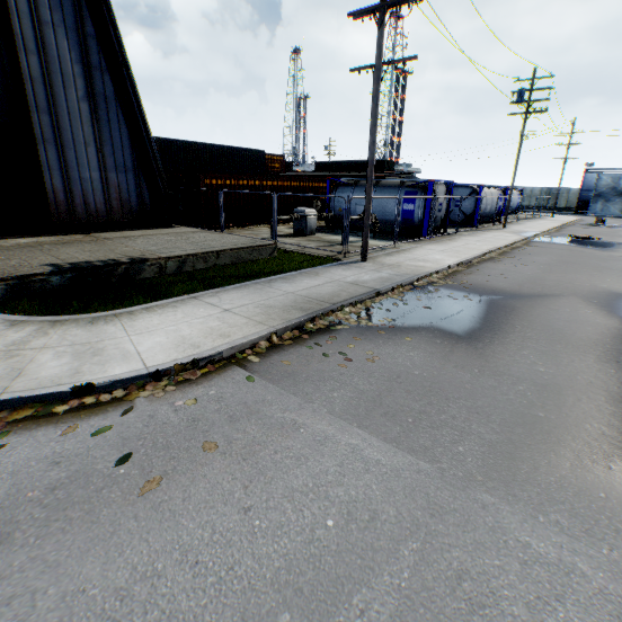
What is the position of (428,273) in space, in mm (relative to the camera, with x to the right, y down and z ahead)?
(3752, -1204, 11364)

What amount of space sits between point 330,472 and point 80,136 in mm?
15232

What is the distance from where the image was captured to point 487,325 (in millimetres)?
7622

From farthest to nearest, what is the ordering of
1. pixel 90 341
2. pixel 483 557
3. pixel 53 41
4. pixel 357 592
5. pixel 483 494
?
pixel 53 41 > pixel 90 341 > pixel 483 494 > pixel 483 557 > pixel 357 592

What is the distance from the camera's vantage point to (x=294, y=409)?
459 centimetres

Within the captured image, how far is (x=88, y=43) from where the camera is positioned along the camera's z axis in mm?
12920

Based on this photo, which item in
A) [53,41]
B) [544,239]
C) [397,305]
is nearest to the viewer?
[397,305]

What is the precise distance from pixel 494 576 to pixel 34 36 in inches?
688

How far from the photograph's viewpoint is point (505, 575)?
264 cm

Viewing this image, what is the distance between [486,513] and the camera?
3.15m

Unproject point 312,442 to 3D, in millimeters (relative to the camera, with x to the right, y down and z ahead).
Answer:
(23, 1462, 4012)

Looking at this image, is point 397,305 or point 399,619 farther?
point 397,305

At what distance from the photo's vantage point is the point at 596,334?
23.8 feet

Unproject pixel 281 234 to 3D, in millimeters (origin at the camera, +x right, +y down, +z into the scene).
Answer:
(-1554, -4014, 19077)

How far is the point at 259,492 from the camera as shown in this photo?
11.0 ft

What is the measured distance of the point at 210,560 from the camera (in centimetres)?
274

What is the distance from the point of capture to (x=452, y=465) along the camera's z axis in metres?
3.69

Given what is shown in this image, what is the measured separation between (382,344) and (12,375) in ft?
18.1

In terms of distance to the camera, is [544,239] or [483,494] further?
[544,239]

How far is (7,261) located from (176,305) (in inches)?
192

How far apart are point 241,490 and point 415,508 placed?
5.22 feet

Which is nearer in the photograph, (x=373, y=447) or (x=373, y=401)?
(x=373, y=447)

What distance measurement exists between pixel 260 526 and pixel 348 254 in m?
12.1
